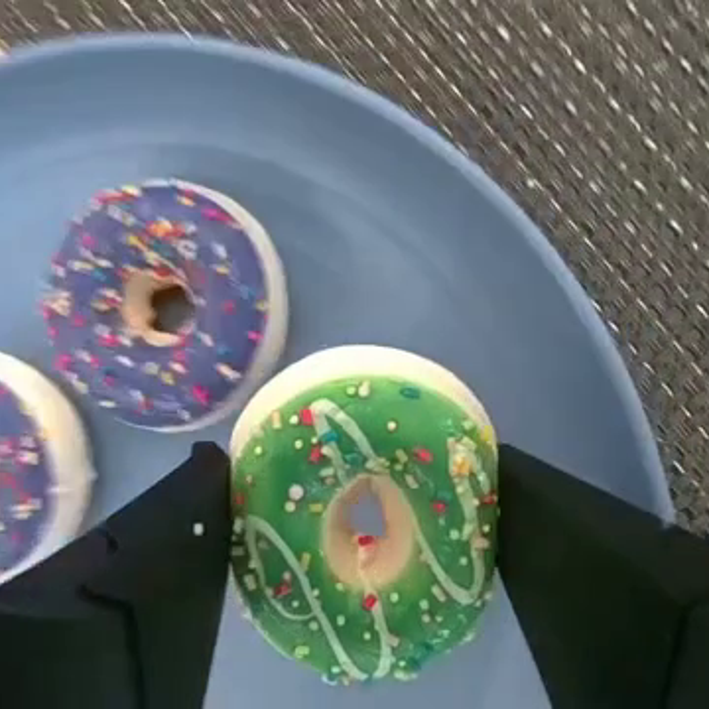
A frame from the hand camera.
If paint floods the photo upward from the bottom, does the small blue-iced sprinkled donut at (166, 239) stay clear of it longer than the small green donut at (363, 424)? Yes
If the camera panned left, would the small blue-iced sprinkled donut at (166, 239)'s distance from the centre of the view grow? No
If the small blue-iced sprinkled donut at (166, 239) were slid straight up to the top edge of the photo, would it still be in the right half? No
Reading the image from its top edge downward, does the small green donut at (363, 424) come after the small blue-iced sprinkled donut at (166, 239)? Yes
